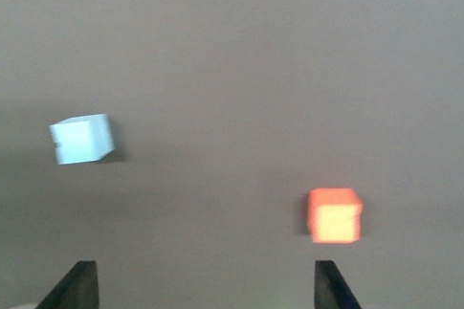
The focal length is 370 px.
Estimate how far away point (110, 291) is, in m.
0.692
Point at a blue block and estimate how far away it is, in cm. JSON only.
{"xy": [81, 137], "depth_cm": 55.1}
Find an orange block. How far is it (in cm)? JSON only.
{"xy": [334, 208], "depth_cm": 55.7}
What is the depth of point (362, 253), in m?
0.639
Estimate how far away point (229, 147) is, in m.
0.604
